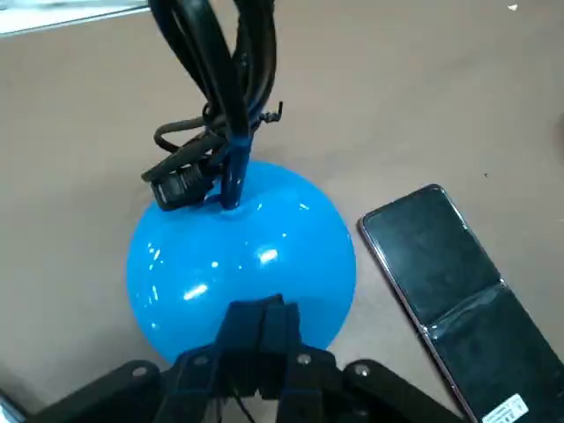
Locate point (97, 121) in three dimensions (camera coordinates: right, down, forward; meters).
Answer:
(-0.130, -0.065, 0.235)

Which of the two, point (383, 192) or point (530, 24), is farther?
point (530, 24)

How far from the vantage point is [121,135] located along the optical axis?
0.235m

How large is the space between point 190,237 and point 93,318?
70 millimetres

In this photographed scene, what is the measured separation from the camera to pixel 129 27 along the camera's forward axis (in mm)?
268

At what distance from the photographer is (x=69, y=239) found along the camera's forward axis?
205 millimetres

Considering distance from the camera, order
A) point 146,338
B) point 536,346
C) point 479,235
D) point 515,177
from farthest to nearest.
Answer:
1. point 515,177
2. point 479,235
3. point 536,346
4. point 146,338

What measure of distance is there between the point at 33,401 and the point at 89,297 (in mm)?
56

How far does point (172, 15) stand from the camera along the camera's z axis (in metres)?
0.086

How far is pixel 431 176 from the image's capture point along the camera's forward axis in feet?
0.860

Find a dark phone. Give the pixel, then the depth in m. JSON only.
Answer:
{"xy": [449, 282], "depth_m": 0.227}

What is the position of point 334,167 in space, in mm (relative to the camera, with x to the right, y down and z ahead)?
(37, -35, 252)

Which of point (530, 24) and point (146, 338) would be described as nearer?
point (146, 338)

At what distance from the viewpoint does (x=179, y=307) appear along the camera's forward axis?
194mm

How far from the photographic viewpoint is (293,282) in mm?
210

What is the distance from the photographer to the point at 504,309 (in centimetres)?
22.5

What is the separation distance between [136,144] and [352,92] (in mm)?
172

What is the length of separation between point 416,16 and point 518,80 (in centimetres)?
11.3
